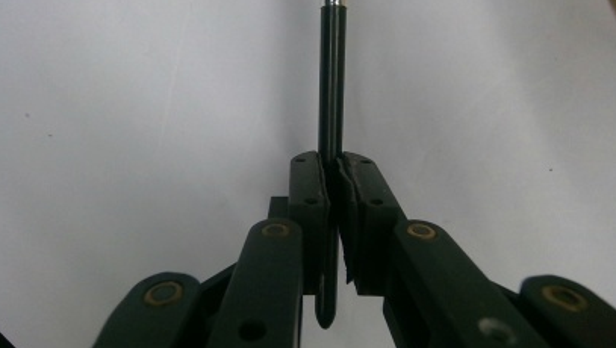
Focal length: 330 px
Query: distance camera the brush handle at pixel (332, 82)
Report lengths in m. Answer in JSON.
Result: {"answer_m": 0.084}
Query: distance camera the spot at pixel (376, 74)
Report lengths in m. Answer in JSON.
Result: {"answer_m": 0.121}
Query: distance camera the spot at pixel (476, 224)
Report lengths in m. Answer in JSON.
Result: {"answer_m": 0.136}
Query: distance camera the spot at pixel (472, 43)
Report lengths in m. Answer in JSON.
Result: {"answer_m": 0.122}
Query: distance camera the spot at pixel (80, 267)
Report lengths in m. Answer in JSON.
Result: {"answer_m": 0.121}
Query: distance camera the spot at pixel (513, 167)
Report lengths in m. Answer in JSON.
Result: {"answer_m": 0.133}
